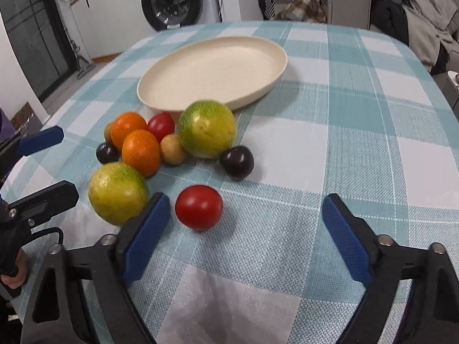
1. Give me the depth of the teal checked cloth. Give it in m. Leave out the unit.
0.193
2. Estimate the large green-yellow fruit at pixel x=208, y=128's real width, not how big it looks in the image. Give it in m. Leave out the unit.
0.045
3. Looking at this photo, is the cream plate or the large green-yellow fruit at pixel x=208, y=128 farther from where the picture was taken?
cream plate
4. i need the depth for the red tomato at pixel x=198, y=206
Give it in m. Leave out the unit.
0.123
